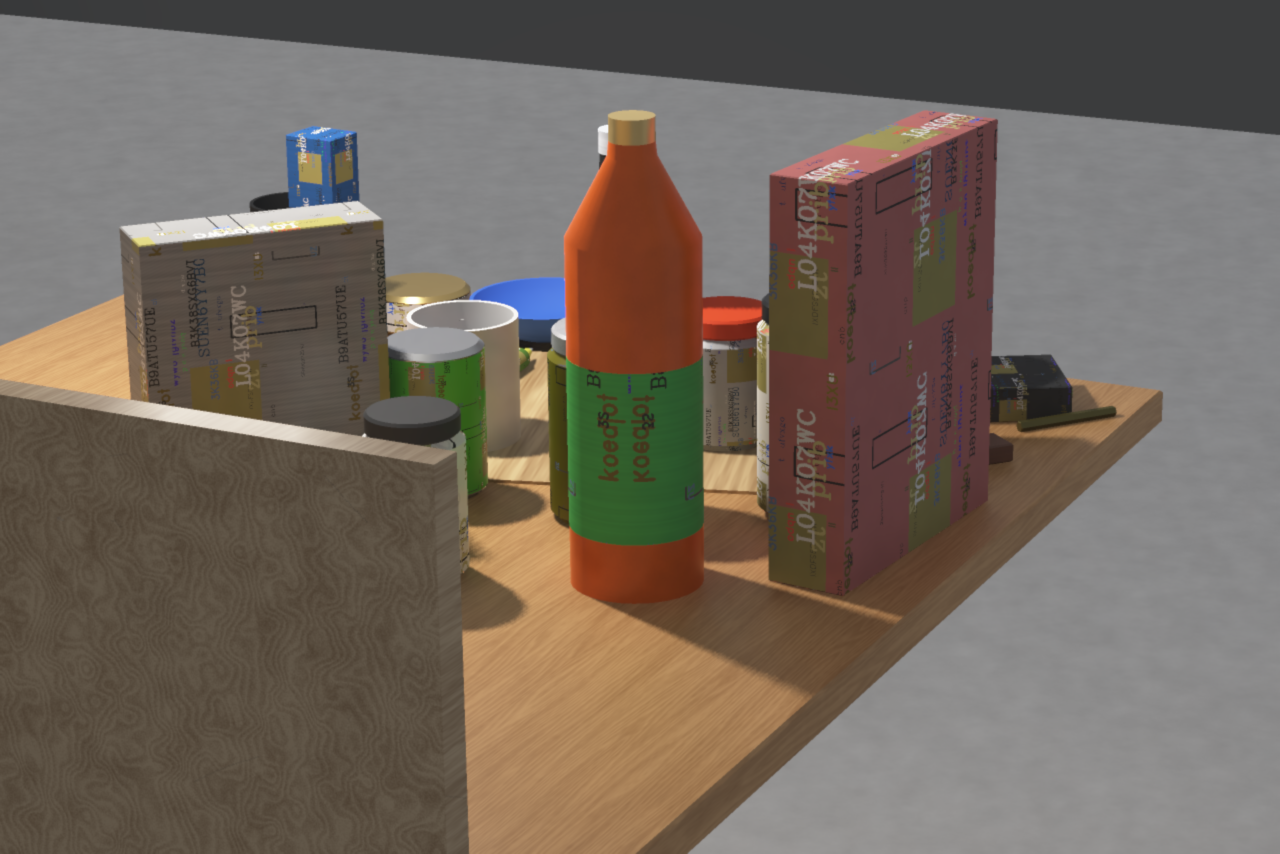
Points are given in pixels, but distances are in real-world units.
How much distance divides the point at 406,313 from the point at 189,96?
4852 mm

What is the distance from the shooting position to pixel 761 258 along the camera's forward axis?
5.828 meters

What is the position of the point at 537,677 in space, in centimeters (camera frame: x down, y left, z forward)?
(15.2, 6.2, 186.6)

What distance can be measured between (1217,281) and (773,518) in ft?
12.415

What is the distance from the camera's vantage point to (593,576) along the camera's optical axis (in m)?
1.985

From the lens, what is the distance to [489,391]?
225.0cm

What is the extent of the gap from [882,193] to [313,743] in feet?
2.163

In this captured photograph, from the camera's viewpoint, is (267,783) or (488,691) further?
(488,691)

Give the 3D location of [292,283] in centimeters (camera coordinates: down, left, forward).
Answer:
(-9.7, 23.4, 207.0)

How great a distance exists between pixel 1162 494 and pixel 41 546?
324.2cm

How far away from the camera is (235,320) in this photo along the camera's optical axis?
206.2 centimetres

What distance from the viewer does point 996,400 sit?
2318 mm

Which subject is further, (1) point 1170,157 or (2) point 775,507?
(1) point 1170,157

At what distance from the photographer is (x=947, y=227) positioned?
6.664 ft

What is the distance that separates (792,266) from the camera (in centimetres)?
193.9

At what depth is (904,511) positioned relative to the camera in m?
2.045

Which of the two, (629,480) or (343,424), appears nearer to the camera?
(629,480)

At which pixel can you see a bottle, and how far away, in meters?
(634, 378), 1.932 meters
